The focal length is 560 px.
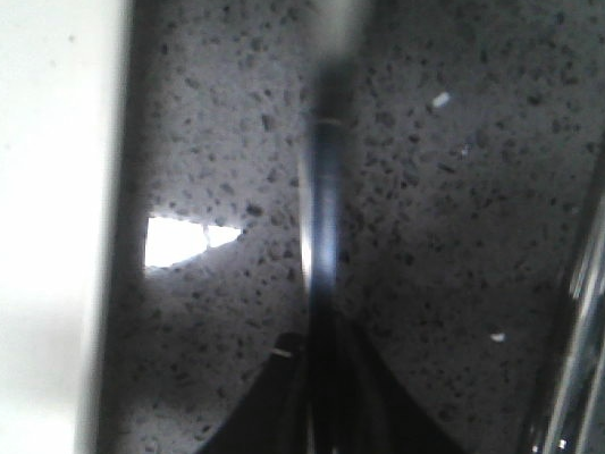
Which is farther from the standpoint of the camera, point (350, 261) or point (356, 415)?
point (350, 261)

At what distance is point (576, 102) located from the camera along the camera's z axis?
11.9 centimetres

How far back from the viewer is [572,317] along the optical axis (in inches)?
5.00

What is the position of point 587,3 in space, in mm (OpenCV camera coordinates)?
(59, -46, 115)

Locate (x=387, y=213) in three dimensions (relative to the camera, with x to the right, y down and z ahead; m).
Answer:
(0.019, -0.003, 0.123)

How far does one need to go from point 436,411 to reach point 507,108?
0.071 meters

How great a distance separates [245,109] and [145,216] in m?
0.032

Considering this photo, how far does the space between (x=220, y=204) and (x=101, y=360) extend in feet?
0.146

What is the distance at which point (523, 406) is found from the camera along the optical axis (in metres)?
0.131

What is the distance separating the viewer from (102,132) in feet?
0.383

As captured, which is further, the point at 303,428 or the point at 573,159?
the point at 573,159

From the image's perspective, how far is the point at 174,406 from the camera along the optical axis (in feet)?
0.426

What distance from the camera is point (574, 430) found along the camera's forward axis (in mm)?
132

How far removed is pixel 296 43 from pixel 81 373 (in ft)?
0.282

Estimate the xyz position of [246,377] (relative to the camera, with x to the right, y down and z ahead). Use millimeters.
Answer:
(-13, 34, 129)

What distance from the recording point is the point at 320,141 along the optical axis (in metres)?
0.119

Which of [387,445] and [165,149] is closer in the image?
[387,445]

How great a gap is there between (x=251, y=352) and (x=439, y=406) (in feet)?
0.150

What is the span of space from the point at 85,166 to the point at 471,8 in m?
0.086

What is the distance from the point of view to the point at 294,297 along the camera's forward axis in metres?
0.126

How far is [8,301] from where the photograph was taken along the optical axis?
0.123 metres
